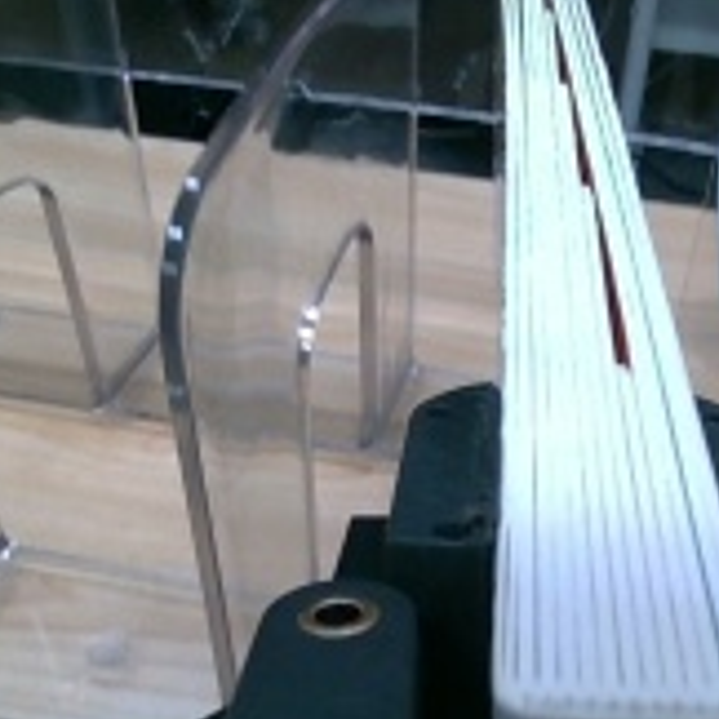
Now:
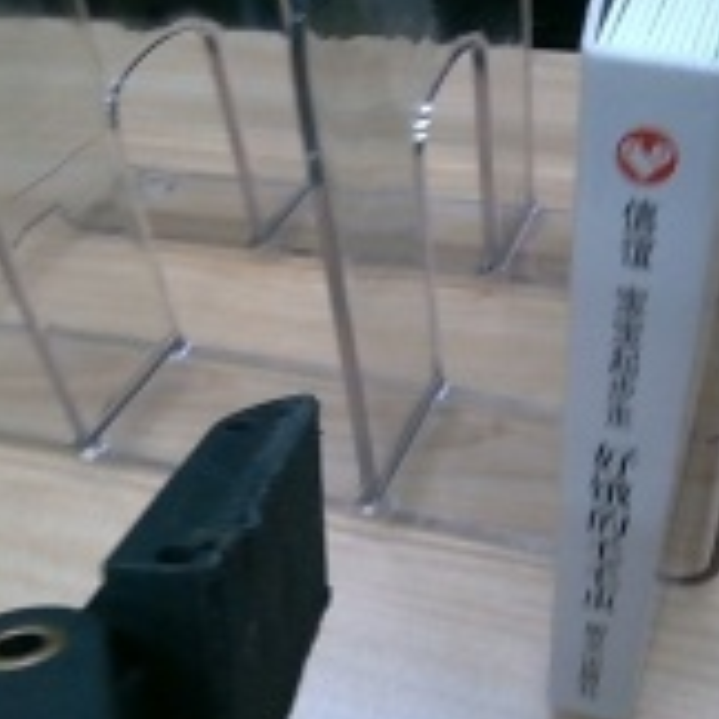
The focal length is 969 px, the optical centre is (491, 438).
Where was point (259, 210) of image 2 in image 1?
[100, 365]
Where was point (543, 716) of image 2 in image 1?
out of view
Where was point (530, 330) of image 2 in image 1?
hidden
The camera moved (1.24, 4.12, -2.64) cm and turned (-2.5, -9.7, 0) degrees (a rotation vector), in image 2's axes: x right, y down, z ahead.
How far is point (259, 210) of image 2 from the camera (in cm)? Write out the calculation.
Same point in image 1: (100, 365)
Lens distortion: small
Corrected for the turn = (100, 365) rotated by (2.5, 9.7, 0) degrees = (279, 327)
Shift in y = 327 − 210 = 117 px
Pixels from centre = 327 − 438 = -111 px
Depth = (focal length × move down − pixels from centre × move ahead) / shift = (969 × 4.12 − (-111) × (-2.64)) / 117 = (3992.28 − 293.04) / 117 = 3699.24 / 117 = 31.6 cm
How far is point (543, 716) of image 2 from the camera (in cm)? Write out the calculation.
Same point in image 1: out of view, so can't triangulate
Estimated depth ≈ 19.2 cm
